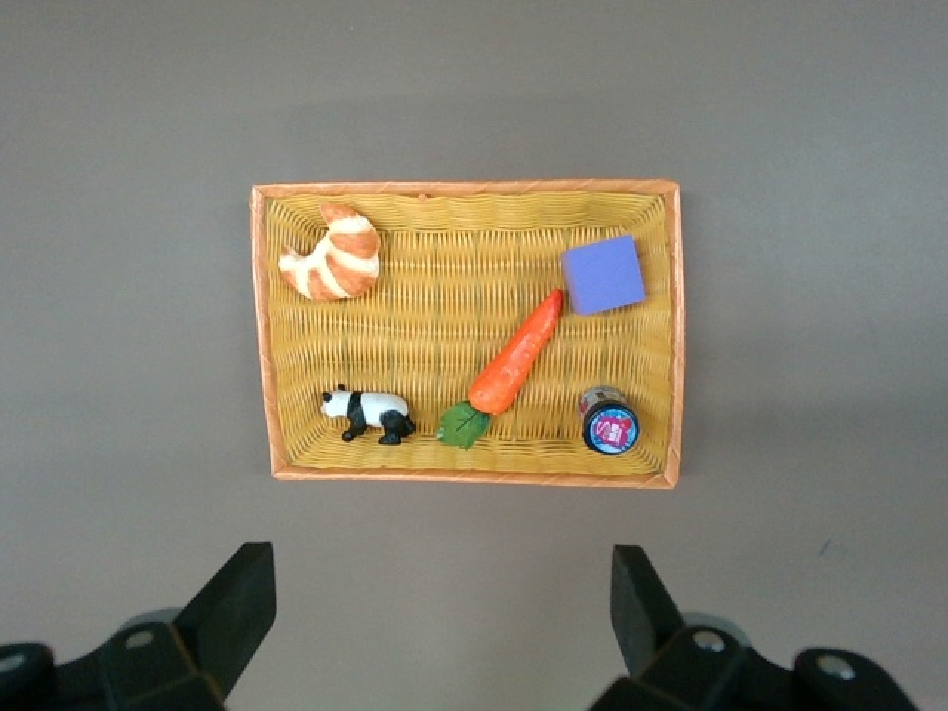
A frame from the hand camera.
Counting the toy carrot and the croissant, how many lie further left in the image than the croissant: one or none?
none
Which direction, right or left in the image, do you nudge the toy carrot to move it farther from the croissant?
right
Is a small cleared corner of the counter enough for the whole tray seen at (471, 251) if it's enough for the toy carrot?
no
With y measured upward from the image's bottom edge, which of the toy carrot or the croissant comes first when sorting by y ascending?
the toy carrot
